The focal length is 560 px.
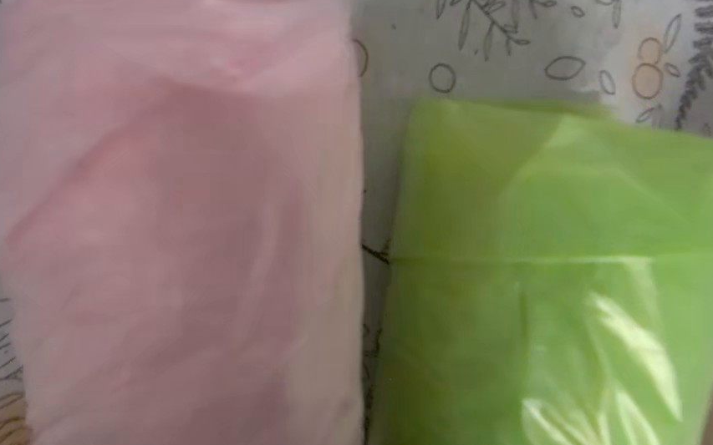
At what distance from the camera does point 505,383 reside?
0.314 feet

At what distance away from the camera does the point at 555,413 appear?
0.096 metres

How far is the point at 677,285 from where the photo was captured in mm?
95

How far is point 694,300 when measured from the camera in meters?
0.097

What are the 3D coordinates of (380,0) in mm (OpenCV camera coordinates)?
(4, -42, 118)

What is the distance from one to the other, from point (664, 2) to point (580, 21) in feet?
0.079

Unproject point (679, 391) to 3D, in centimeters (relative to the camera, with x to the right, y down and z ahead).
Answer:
(4.4, 2.2, 10.1)

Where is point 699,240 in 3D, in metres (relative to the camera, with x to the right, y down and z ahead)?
(0.044, 0.001, 0.094)

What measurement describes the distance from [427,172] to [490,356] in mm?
29

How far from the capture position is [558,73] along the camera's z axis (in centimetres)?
14.3

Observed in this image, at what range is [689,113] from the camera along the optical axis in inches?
6.51

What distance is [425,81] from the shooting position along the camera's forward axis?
0.127 m

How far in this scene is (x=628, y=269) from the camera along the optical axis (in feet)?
0.304

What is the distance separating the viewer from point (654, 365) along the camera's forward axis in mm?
98
